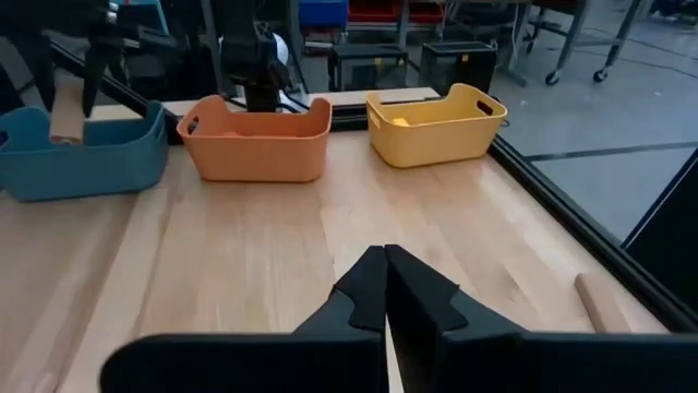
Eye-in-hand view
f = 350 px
Tell me how far into the scene the point at (598, 150) sits, measured from the camera. (Unit: m) 2.353 meters.
The point at (465, 269) — depth, in m? 0.389 meters.
Distance from camera: which is greater, the point at (23, 131) or the point at (407, 74)? The point at (407, 74).
What's the depth to the point at (471, 150), in m? 0.554 meters.
Depth comparison between the point at (517, 143) and the point at (564, 199): which is farther? The point at (517, 143).
how far away is the point at (465, 269) from the point at (564, 199)
(Unit: m) 0.192 meters.
